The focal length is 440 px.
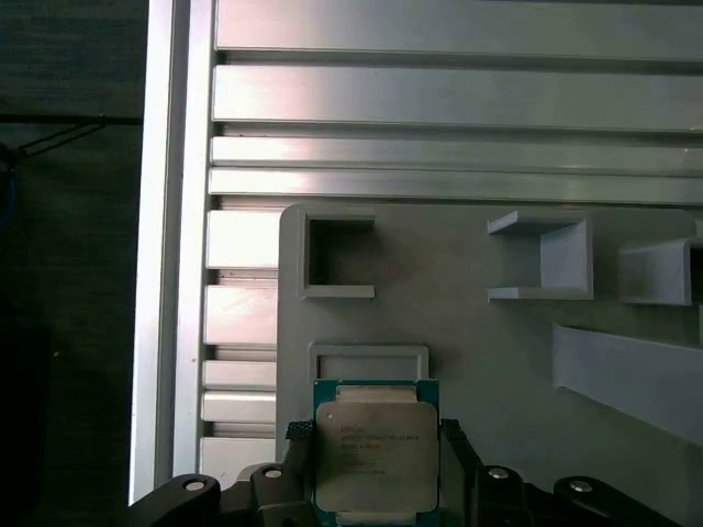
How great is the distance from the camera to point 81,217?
3.586 ft

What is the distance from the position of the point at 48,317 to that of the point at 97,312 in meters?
0.12

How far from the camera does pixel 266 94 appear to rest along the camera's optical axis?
0.23m

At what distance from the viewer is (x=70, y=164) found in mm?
1102

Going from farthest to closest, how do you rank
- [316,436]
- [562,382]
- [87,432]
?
[87,432] > [562,382] > [316,436]

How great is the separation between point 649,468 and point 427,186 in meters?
0.18

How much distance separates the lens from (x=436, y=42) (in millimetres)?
236

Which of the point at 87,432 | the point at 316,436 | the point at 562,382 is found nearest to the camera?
the point at 316,436

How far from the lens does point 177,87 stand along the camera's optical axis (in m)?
0.24

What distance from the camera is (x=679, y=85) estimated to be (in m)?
0.23

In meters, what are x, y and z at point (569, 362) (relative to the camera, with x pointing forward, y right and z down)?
(0.211, 0.107, 0.046)

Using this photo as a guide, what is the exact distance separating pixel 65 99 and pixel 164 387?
1203mm

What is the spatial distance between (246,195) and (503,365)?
161 millimetres

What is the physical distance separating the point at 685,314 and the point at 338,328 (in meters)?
0.18

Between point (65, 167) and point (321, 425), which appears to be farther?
point (65, 167)

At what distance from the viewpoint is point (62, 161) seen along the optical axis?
1.10m

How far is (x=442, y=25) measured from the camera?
0.24 m

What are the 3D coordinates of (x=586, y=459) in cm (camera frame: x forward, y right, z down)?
(22.0, 12.1, 9.8)

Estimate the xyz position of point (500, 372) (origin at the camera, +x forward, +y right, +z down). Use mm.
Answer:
(222, 77, 53)

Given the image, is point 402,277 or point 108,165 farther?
point 108,165

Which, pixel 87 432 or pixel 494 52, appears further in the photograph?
pixel 87 432

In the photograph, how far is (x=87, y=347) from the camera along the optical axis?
1.07 meters

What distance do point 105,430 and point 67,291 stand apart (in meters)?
0.36
